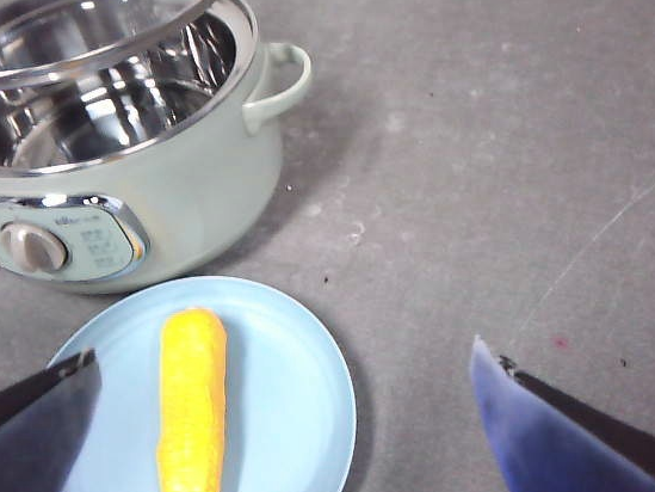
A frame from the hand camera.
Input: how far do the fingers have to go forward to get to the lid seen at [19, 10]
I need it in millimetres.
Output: Approx. 341 mm.
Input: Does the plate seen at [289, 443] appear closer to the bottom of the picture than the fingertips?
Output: Yes.
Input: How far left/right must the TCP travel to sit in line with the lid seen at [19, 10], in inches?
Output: 8.1 in to the left, more or less.
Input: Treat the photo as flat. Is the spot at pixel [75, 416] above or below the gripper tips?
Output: In the photo, the spot at pixel [75, 416] is below the gripper tips.
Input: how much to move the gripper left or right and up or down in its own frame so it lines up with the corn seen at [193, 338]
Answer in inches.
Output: It's 2.3 in to the left and 3.6 in down in the gripper's frame.
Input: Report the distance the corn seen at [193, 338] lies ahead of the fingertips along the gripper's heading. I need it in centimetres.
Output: 17.6 cm forward.
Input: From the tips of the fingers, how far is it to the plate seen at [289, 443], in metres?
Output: 0.204 m from the fingertips.
